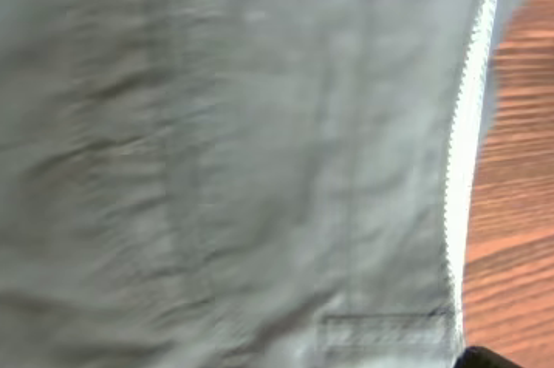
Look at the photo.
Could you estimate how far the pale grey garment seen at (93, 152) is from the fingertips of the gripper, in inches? About 4.6 inches.
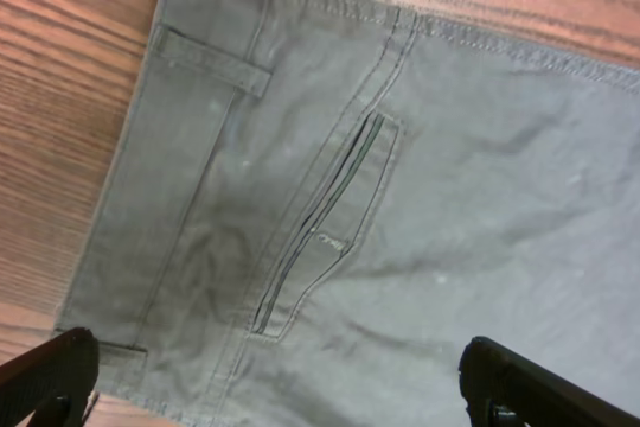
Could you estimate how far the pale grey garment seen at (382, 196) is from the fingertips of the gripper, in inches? About 5.4 inches.
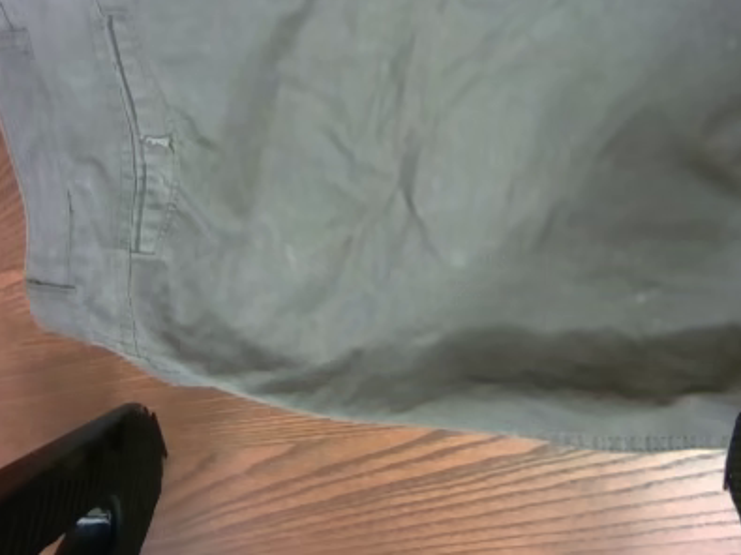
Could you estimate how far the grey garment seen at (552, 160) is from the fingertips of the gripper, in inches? About 7.6 inches.
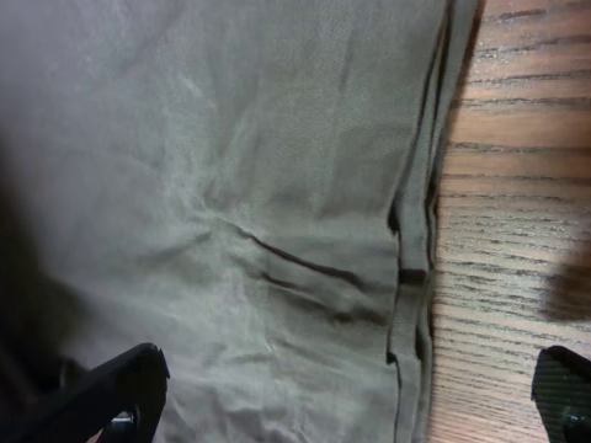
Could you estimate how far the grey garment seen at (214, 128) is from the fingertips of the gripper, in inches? About 3.2 inches.
